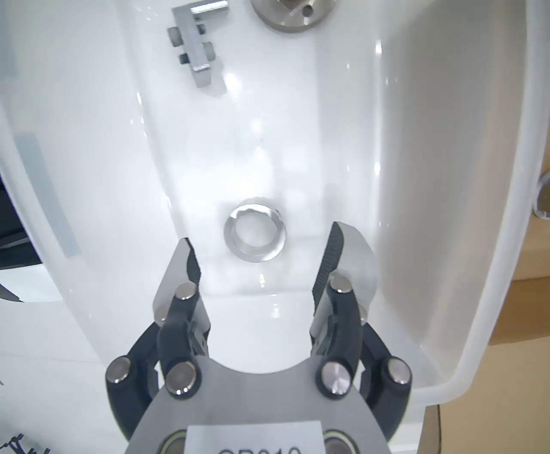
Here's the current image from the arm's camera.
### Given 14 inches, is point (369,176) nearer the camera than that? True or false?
True

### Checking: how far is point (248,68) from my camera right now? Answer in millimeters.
~136 millimeters

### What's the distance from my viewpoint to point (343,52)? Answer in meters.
~0.129 meters

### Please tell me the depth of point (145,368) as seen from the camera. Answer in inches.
~2.8 inches

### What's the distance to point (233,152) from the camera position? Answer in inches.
~6.1 inches

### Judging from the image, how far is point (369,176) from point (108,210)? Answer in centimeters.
~22.1 centimeters

